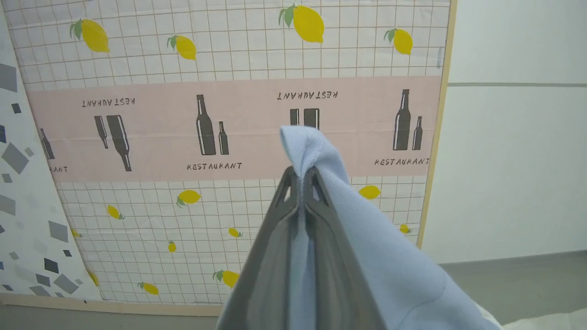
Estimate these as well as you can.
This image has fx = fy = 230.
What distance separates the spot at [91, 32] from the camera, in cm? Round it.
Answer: around 58 cm
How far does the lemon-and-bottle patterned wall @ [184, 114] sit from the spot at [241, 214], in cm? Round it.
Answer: around 36 cm
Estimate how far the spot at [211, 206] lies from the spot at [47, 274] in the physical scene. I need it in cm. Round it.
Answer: around 80 cm
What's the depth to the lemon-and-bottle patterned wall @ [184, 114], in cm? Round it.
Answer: around 65 cm
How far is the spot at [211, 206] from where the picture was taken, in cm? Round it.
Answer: around 74 cm
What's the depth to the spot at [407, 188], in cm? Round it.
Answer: around 72 cm
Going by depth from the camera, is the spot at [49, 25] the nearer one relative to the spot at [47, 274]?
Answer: yes
